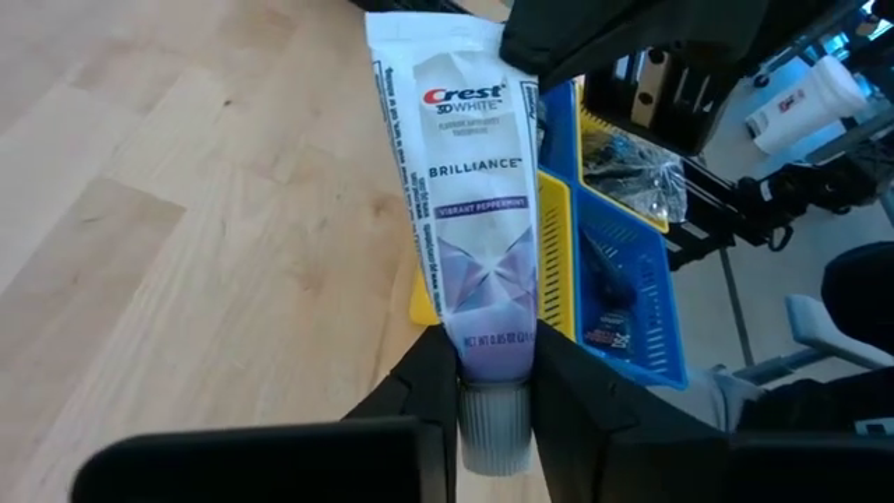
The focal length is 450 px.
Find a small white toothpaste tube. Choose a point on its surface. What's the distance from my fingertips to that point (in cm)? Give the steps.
Where the fingertips would meet: at (492, 335), depth ~ 11.0 cm
Small white toothpaste tube: at (457, 97), depth ~ 9.1 cm
Ahead = object depth - fingertip depth = 9.1 - 11.0 = -1.9 cm
Right of the fingertips ~ -0.9 cm
Down from the fingertips ~ -5.1 cm
Total distance = sqrt(ahead**2 + right**2 + down**2) = sqrt((-1.9)**2 + (-0.9)**2 + (-5.1)**2) = 5.5 cm
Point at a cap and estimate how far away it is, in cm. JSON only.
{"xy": [495, 404], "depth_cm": 8.9}
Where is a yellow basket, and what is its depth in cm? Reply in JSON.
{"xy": [556, 266], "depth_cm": 34.5}
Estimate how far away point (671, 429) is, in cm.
5.8
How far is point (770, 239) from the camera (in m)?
0.641
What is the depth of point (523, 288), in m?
0.087
